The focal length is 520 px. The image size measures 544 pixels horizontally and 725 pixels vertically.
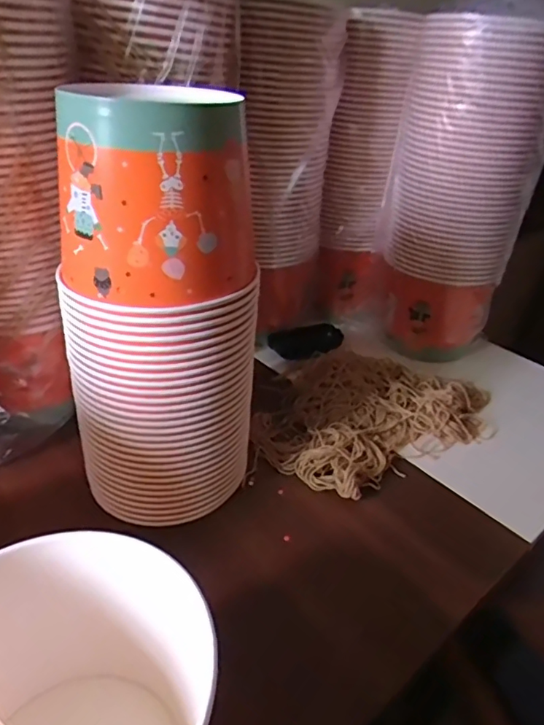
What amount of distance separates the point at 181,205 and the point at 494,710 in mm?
708

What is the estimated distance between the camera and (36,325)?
0.516m

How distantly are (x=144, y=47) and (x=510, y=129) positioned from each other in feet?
1.489

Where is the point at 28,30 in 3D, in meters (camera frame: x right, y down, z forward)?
(-0.192, -0.262, 0.412)

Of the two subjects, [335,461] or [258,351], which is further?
[258,351]

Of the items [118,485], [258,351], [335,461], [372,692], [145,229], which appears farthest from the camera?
[258,351]

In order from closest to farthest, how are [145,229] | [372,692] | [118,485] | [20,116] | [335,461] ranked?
[145,229], [372,692], [20,116], [118,485], [335,461]

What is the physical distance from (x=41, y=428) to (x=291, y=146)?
0.440 m

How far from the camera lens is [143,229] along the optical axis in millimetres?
350

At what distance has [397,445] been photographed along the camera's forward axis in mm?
620

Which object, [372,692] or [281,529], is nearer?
[372,692]

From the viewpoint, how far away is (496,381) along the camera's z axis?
827 mm

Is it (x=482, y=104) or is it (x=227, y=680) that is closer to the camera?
(x=227, y=680)

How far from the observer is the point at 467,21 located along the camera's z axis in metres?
0.564

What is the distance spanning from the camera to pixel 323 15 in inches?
21.60

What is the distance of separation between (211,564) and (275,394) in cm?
26.9

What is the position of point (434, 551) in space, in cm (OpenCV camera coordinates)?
(15.4, 17.9, 49.3)

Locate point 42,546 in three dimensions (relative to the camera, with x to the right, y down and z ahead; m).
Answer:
(-0.134, 0.108, 0.304)

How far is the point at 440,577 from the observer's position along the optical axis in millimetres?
468

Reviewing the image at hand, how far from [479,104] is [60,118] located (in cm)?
50.1

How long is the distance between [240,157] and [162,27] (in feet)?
0.615

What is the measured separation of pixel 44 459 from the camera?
1.797 ft

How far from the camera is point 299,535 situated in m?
0.492
